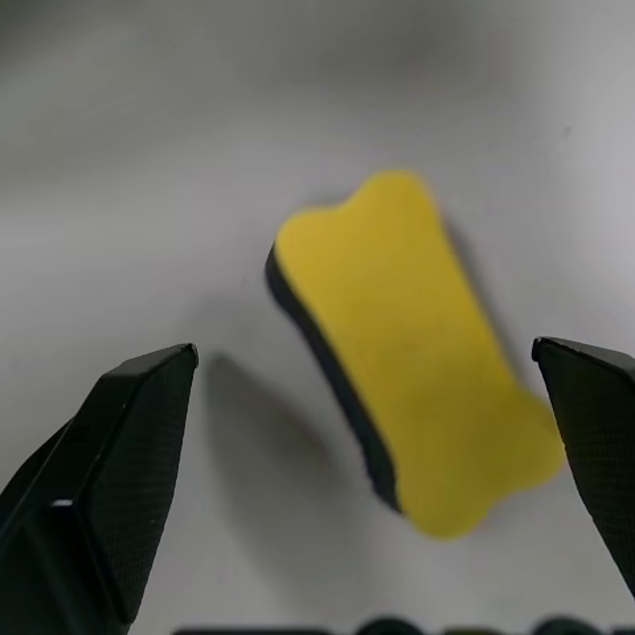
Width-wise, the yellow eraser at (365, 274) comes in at 3.4 centimeters.
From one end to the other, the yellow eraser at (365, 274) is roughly 6.6 centimeters.
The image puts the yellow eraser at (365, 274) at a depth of 10.2 centimeters.
